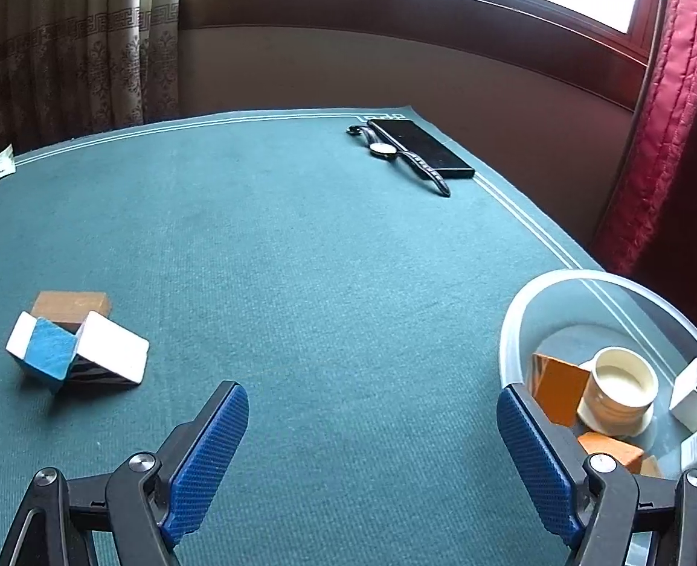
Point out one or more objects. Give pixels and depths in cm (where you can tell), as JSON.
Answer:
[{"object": "bowl", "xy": [551, 278], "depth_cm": 23.1}, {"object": "blue-and-white block", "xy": [43, 352]}, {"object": "white-and-black block", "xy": [112, 352], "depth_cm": 17.0}, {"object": "brown block", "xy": [70, 306], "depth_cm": 19.0}, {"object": "black phone", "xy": [422, 147]}]

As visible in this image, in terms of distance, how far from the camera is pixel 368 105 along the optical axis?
2.314 ft

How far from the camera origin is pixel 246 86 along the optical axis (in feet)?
2.410

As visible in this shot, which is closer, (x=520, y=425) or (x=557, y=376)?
(x=520, y=425)

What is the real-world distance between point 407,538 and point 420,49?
745 millimetres

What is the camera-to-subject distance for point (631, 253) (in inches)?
18.99

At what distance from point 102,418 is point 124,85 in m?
0.805

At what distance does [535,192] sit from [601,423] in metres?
0.664

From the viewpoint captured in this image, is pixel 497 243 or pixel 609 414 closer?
pixel 609 414

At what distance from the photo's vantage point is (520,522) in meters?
0.141

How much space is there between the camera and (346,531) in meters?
0.138

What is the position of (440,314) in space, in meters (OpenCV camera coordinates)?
(0.061, 0.021, 0.243)

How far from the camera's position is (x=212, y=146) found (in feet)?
1.301

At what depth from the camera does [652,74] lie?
406 mm

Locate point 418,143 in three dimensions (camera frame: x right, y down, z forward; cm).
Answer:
(8.8, -17.7, 44.1)

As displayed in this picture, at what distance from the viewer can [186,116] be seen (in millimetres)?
812

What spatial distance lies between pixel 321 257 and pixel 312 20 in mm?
620

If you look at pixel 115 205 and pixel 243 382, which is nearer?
pixel 243 382
